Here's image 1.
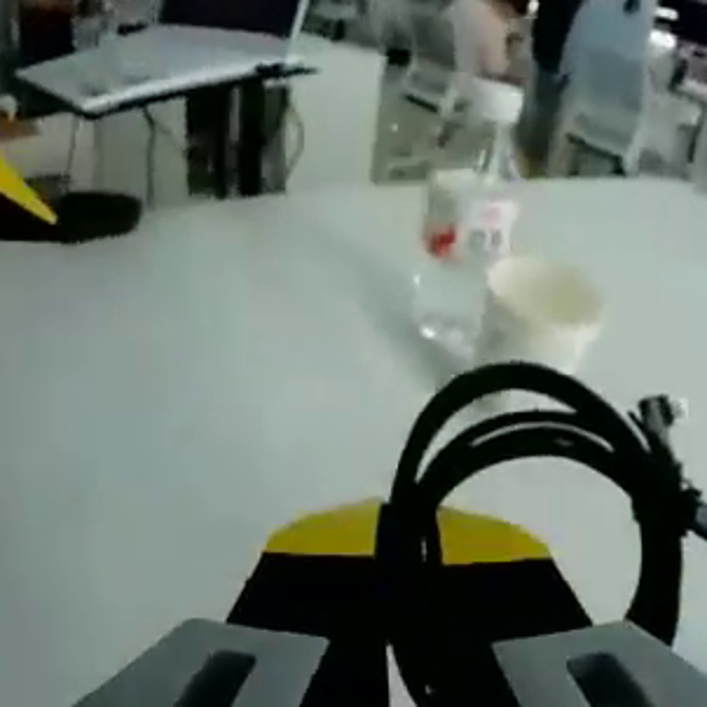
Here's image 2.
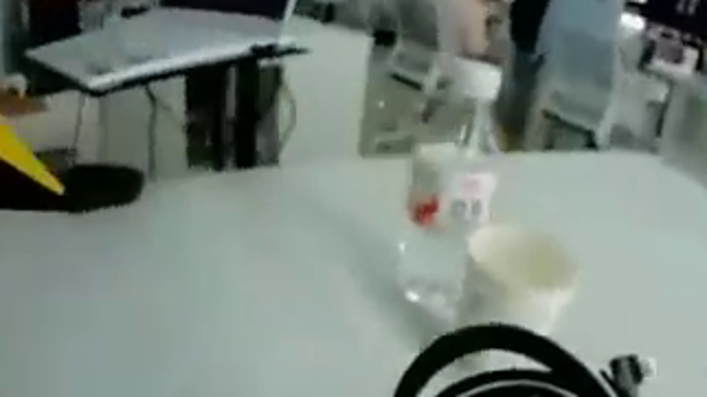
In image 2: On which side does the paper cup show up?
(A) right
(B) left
A
